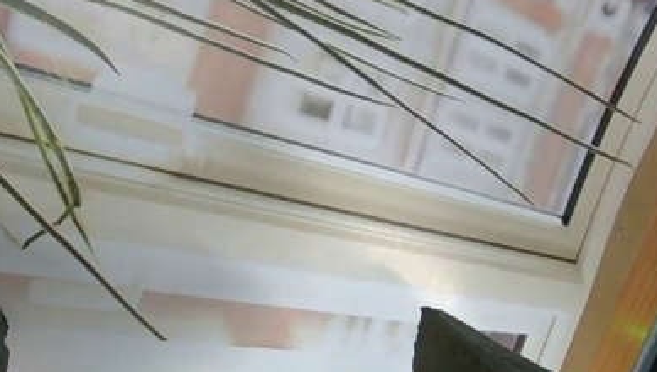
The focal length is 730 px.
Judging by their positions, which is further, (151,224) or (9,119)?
(151,224)

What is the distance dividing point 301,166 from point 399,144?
0.035 metres

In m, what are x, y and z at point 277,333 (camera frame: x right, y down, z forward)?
(-0.014, 0.040, 0.194)

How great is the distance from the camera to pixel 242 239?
0.597ft

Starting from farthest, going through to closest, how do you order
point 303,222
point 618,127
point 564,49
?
point 618,127 > point 564,49 > point 303,222

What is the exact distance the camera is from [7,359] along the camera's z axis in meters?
0.145

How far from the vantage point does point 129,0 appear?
0.153m

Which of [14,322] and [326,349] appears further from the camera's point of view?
[326,349]

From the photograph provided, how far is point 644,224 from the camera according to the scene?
0.315 metres

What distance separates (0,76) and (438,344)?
9.9 cm

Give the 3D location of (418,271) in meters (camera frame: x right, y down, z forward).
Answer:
(0.026, 0.026, 0.226)

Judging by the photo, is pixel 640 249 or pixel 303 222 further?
pixel 640 249

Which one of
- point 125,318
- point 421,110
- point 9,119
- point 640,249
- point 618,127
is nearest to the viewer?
point 9,119

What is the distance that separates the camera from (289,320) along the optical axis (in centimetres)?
19.6

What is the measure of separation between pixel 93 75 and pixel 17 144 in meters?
0.022

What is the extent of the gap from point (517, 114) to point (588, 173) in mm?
49

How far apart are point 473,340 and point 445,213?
4.19 inches

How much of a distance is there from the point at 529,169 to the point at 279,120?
0.104 m

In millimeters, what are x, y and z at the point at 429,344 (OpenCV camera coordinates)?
(19, 30, 143)

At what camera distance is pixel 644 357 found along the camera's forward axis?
1.103 ft

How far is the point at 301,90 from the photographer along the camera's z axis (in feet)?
0.613

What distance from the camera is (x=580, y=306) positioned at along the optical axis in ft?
0.938

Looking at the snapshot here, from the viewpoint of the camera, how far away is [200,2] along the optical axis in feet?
0.540
